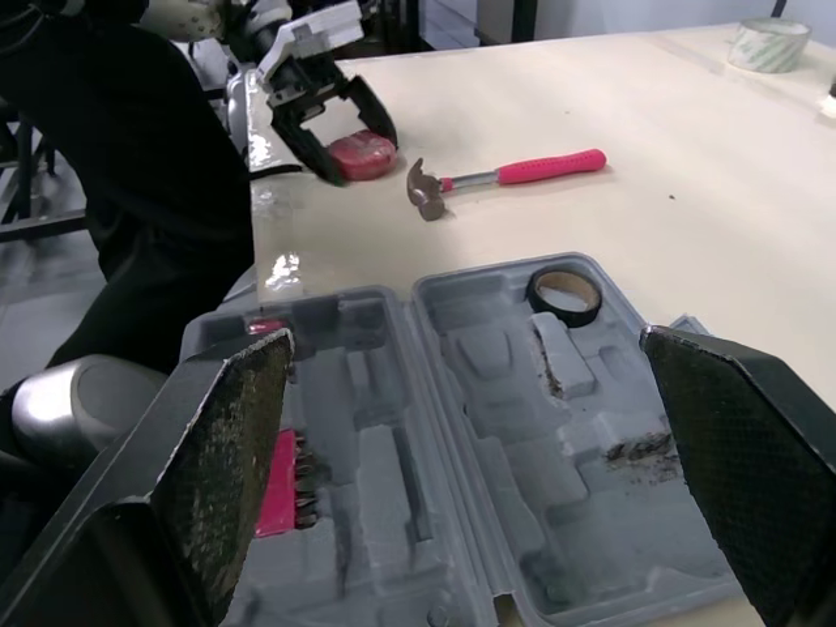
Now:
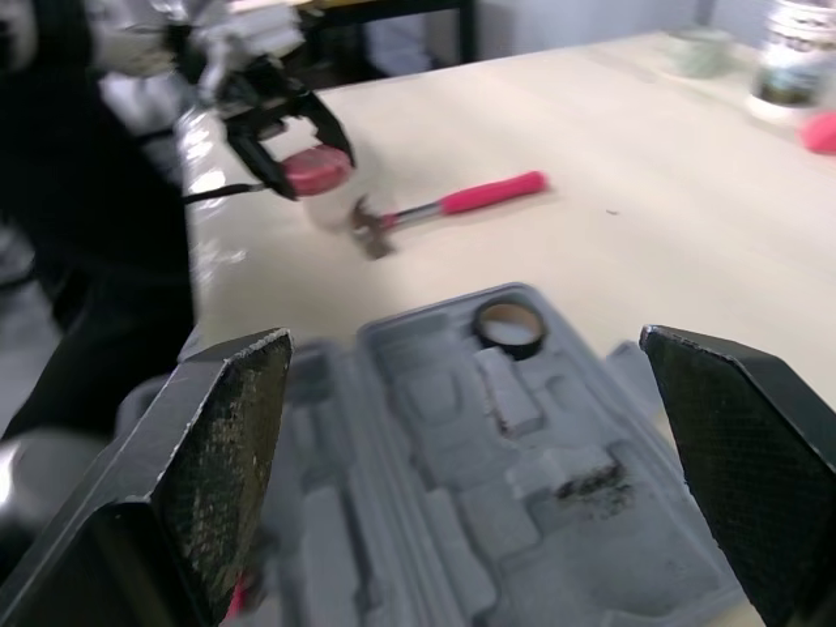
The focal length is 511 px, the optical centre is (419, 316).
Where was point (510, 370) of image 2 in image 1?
[563, 335]
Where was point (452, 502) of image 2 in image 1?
[504, 451]
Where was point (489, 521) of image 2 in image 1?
[539, 473]
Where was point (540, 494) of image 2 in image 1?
[590, 453]
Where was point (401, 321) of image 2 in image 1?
[458, 279]
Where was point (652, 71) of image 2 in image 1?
[718, 62]
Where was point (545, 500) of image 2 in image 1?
[594, 461]
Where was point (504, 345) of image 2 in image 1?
[559, 311]
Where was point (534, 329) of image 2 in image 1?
[589, 299]
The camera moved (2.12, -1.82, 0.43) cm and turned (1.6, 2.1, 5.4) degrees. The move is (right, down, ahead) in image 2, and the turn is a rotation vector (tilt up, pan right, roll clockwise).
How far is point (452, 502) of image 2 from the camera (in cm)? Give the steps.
Match in image 1: (504, 451)
Lens distortion: small
Corrected for the turn = (504, 451) rotated by (-1.6, -2.1, -5.4) degrees = (498, 458)
Disparity in x = 498 - 452 = 46 px
Pixels from centre = 498 - 419 = 79 px
Depth = (focal length · move right - pixels from centre · move ahead) / disparity = (511 · 2.12 - 79 · 0.43) / 46 = (1083.32 - 33.97) / 46 = 1049.35 / 46 = 22.8 cm
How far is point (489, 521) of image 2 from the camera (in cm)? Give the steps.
Match in image 1: (539, 473)
Lens distortion: small
Corrected for the turn = (539, 473) rotated by (-1.6, -2.1, -5.4) degrees = (535, 476)
Disparity in x = 535 - 489 = 46 px
Pixels from centre = 535 - 419 = 116 px
Depth = (focal length · move right - pixels from centre · move ahead) / disparity = (511 · 2.12 - 116 · 0.43) / 46 = (1083.32 - 49.88) / 46 = 1033.44 / 46 = 22.5 cm
